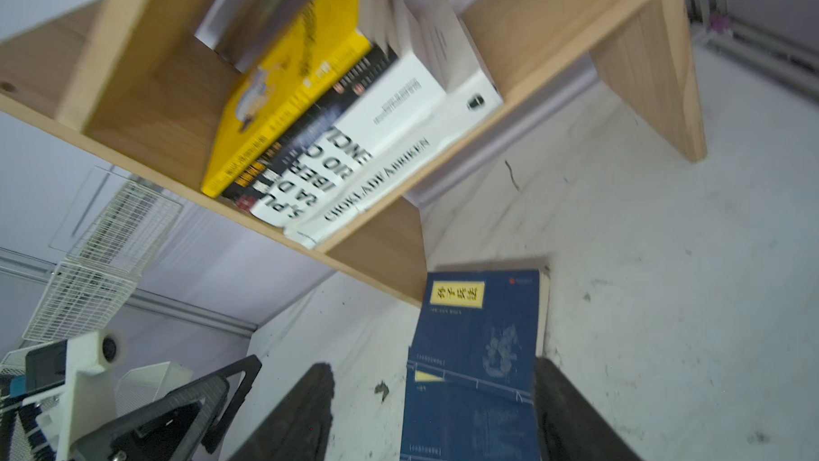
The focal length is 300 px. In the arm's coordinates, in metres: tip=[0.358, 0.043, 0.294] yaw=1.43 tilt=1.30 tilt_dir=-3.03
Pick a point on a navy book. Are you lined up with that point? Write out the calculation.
Navy book: at (479, 333)
Going straight down, the gripper lands at: (650, 448)
Error right in the picture ≈ -0.132 m
Error up in the picture ≈ 0.113 m
Picture right, in the arm's axes = (cos(yaw), sin(yaw)) = (cos(1.43), sin(1.43)) = (0.140, 0.990)
Picture up, in the arm's axes = (-sin(yaw), cos(yaw)) = (-0.990, 0.140)
Move = error right × picture right + error up × picture up = -0.132 × (0.140, 0.990) + 0.113 × (-0.990, 0.140) = (-0.130, -0.115) m
New position = tip + move = (0.358, 0.043) + (-0.130, -0.115) = (0.228, -0.072) m
Length of the move = √((-0.130)² + (-0.115)²) = 0.174 m
Lined up (within 0.02 m)? 0.174 ≥ 0.02, so no
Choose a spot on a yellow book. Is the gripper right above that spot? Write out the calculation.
Yellow book: at (329, 36)
Going straight down, the gripper lands at: (650, 448)
Error right in the picture ≈ -0.037 m
Error up in the picture ≈ 0.200 m
Picture right, in the arm's axes = (cos(yaw), sin(yaw)) = (cos(1.43), sin(1.43)) = (0.140, 0.990)
Picture up, in the arm's axes = (-sin(yaw), cos(yaw)) = (-0.990, 0.140)
Move = error right × picture right + error up × picture up = -0.037 × (0.140, 0.990) + 0.200 × (-0.990, 0.140) = (-0.203, -0.009) m
New position = tip + move = (0.358, 0.043) + (-0.203, -0.009) = (0.155, 0.034) m
Length of the move = √((-0.203)² + (-0.009)²) = 0.203 m
Lined up (within 0.02 m)? 0.203 ≥ 0.02, so no
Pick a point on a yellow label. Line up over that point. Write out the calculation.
Yellow label: at (452, 293)
Going straight down, the gripper lands at: (650, 448)
Error right in the picture ≈ -0.168 m
Error up in the picture ≈ 0.172 m
Picture right, in the arm's axes = (cos(yaw), sin(yaw)) = (cos(1.43), sin(1.43)) = (0.140, 0.990)
Picture up, in the arm's axes = (-sin(yaw), cos(yaw)) = (-0.990, 0.140)
Move = error right × picture right + error up × picture up = -0.168 × (0.140, 0.990) + 0.172 × (-0.990, 0.140) = (-0.194, -0.142) m
New position = tip + move = (0.358, 0.043) + (-0.194, -0.142) = (0.164, -0.099) m
Length of the move = √((-0.194)² + (-0.142)²) = 0.240 m
Already lined up (within 0.02 m)? 0.240 ≥ 0.02, so no
